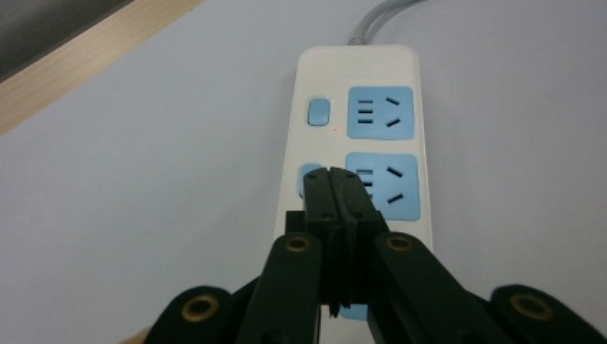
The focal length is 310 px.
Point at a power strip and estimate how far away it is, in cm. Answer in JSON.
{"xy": [357, 118], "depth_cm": 16.7}
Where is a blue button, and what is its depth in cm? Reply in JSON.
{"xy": [319, 111], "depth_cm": 17.3}
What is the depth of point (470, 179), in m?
0.18
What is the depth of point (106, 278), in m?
0.17
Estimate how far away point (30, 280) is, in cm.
17.8
